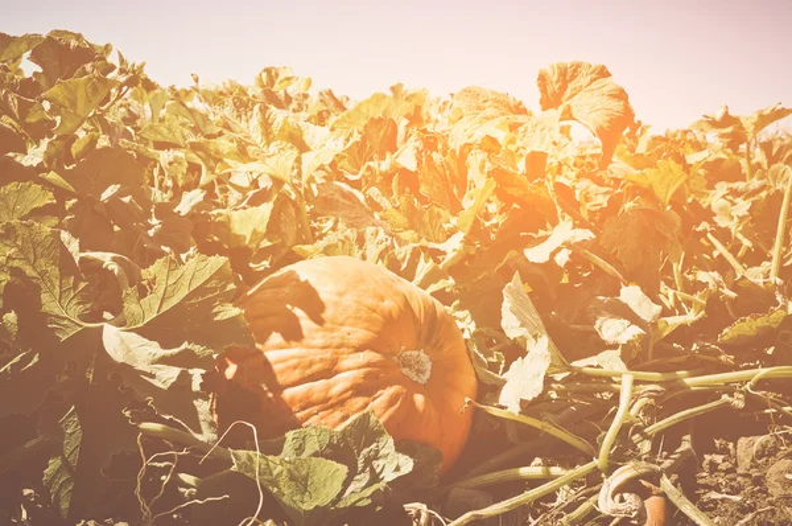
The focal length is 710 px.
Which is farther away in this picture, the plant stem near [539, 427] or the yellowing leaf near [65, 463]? plant stem
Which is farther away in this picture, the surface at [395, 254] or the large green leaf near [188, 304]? surface at [395, 254]
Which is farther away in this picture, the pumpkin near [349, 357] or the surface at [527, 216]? surface at [527, 216]
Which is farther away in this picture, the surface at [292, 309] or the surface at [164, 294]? surface at [292, 309]
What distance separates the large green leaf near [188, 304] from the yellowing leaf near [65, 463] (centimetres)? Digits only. 23.4
